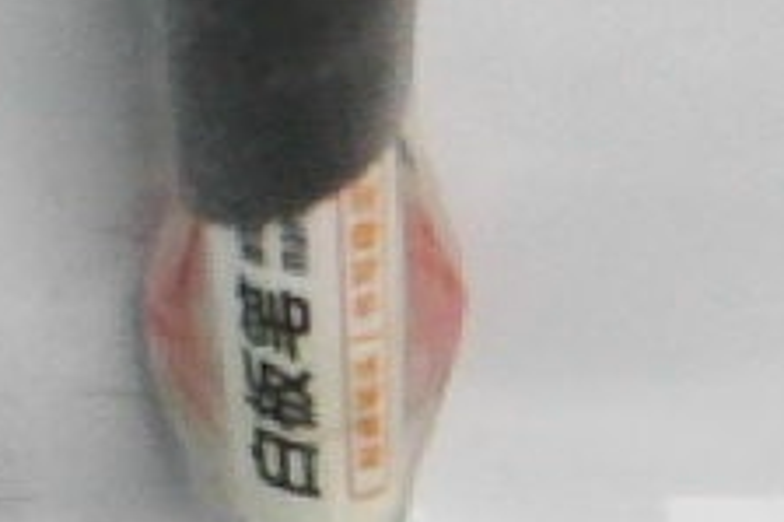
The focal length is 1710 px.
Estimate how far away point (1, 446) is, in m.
0.177
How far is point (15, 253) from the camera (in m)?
0.163
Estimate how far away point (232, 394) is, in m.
0.148
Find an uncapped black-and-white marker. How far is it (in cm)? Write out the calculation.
Pixel: (299, 418)
Edges: (145, 334), (460, 334)
Size in the image = 460 - 145 = 315 px
Real size ≈ 2.9 cm
Distance = focal length · real size / size in the image = 1710 · 2.9 / 315 = 15.7 cm
